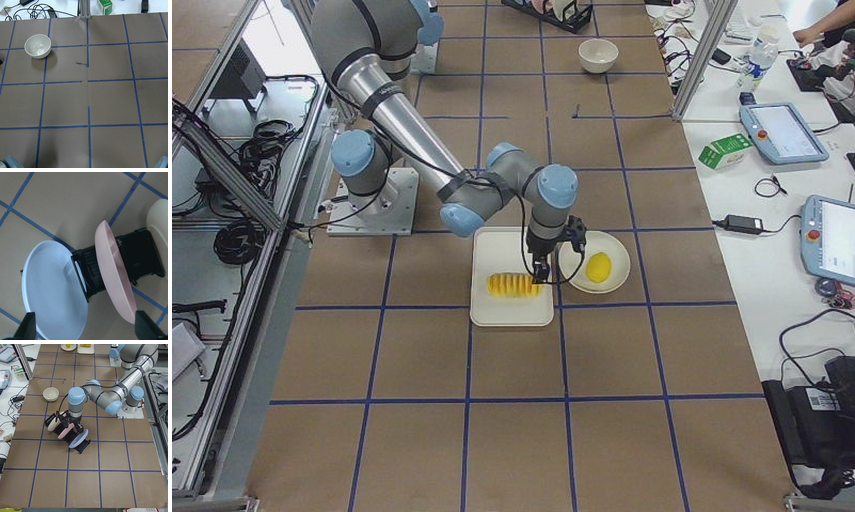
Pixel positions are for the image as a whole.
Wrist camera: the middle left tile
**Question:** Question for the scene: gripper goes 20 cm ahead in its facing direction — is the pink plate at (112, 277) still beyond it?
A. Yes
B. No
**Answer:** B

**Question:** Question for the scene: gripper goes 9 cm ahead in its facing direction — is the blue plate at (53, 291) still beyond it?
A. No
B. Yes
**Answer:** B

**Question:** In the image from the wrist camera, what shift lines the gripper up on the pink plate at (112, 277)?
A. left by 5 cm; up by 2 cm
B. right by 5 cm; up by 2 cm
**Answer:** B

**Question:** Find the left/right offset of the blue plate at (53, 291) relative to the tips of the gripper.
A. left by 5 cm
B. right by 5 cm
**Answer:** A

